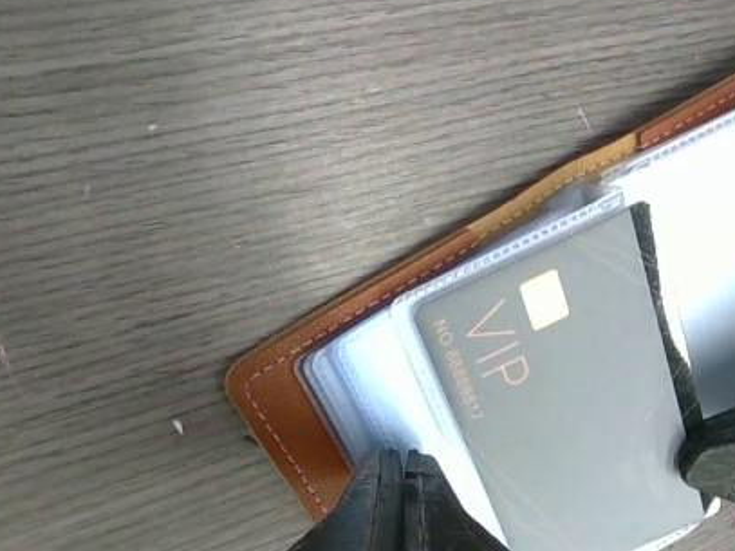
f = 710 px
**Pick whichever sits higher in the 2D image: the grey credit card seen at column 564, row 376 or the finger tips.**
In the 2D image, the grey credit card seen at column 564, row 376 appears higher than the finger tips.

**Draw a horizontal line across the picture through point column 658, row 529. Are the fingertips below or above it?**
The fingertips appear above point column 658, row 529 in the picture.

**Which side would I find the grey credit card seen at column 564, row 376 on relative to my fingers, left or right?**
The answer is right.

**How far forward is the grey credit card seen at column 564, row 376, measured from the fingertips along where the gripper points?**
1.6 cm.

